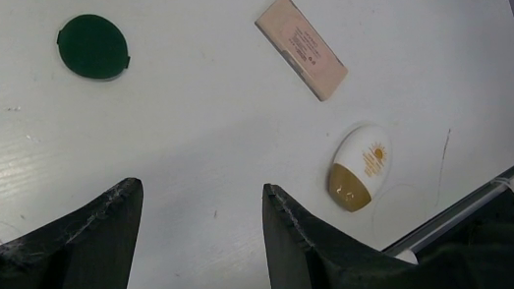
[request] When the dark green compact at (x=93, y=47) is pulled away from the pink flat palette, which side of the dark green compact at (x=93, y=47) goes last, right or left? Format: JSON
[reply] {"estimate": "right"}
[request] Which way, rightward or leftward in the camera's view, must the pink flat palette be slid to knock into the dark green compact at (x=93, y=47)? Format: JSON
[reply] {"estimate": "leftward"}
[request] Moving sideways at a steady speed, the white-gold oval compact at (x=361, y=168) would exit the picture slowest by heading which way, right or left? Format: JSON
[reply] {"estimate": "left"}
[request] To place a caption next to the white-gold oval compact at (x=361, y=168) inside the gap between the white-gold oval compact at (x=361, y=168) and the gripper, should it sit to the right or left of the white-gold oval compact at (x=361, y=168)? Format: JSON
[reply] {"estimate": "left"}
[request] With a gradient filter shading the lower part of the frame, which of the pink flat palette or the white-gold oval compact at (x=361, y=168) receives heavier shading? Format: JSON
[reply] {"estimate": "the white-gold oval compact"}
